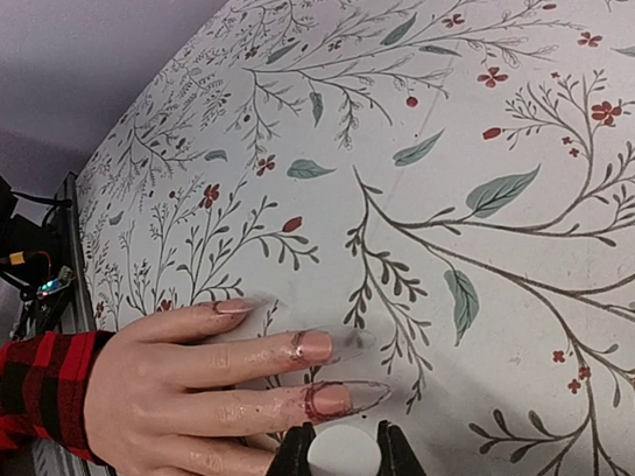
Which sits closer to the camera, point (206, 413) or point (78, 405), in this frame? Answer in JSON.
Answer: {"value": "point (206, 413)"}
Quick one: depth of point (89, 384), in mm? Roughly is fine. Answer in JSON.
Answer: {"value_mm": 171}
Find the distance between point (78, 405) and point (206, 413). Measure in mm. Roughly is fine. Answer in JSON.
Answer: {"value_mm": 96}
